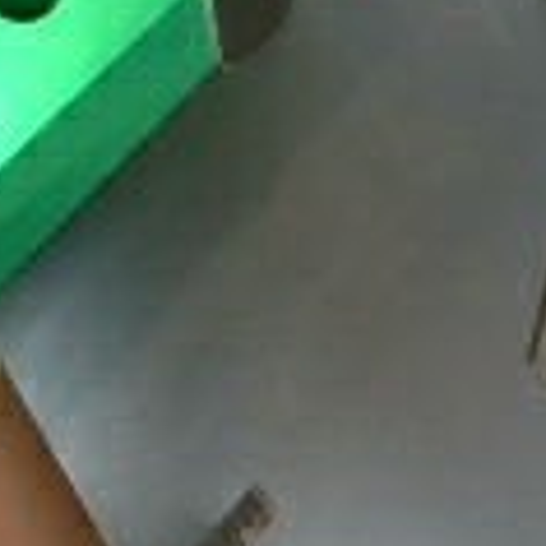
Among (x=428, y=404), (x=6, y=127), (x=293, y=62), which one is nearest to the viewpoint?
(x=6, y=127)

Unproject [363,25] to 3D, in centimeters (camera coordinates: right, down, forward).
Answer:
(3.5, -7.1, 27.7)

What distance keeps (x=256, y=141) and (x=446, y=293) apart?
0.078 meters

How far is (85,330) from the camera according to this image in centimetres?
22.9

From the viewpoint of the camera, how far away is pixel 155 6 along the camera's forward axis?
20.5 centimetres

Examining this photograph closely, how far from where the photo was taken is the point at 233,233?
245mm

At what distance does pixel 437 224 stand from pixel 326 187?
0.042 metres

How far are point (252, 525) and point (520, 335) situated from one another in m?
0.142

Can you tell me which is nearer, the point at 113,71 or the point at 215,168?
the point at 113,71

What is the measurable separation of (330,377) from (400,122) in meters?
0.080

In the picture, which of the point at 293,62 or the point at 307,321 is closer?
the point at 307,321

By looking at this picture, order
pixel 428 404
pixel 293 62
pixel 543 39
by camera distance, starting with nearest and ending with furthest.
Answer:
pixel 428 404 → pixel 293 62 → pixel 543 39

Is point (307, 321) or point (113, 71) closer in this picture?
point (113, 71)

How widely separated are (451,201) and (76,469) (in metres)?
0.146

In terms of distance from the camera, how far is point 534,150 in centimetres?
27.7

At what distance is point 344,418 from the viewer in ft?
0.772

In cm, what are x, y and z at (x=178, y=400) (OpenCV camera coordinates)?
(-2.9, 3.0, 22.8)

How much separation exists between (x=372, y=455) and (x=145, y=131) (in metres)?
0.109

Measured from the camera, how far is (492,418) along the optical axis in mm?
245

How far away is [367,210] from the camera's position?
25.7cm

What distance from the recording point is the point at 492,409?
0.246 metres

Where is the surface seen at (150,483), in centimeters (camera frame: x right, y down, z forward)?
(-3.6, 4.7, 22.0)

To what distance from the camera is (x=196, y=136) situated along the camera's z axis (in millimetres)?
252
